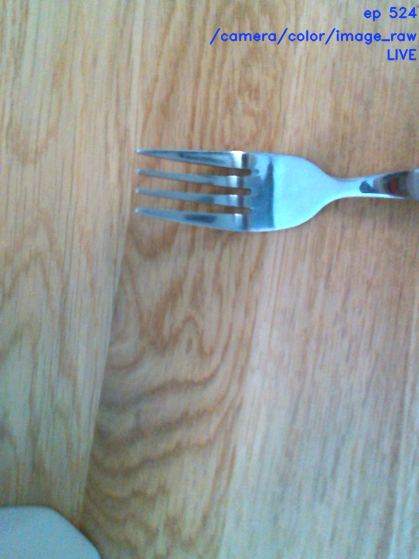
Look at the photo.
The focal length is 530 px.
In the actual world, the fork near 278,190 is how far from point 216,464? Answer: Approximately 9.7 centimetres
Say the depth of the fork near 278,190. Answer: Approximately 17.8 centimetres
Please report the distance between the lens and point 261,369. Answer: Approximately 18.4 centimetres
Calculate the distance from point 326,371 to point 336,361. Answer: Approximately 0.5 centimetres
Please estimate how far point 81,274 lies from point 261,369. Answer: Approximately 7.3 centimetres
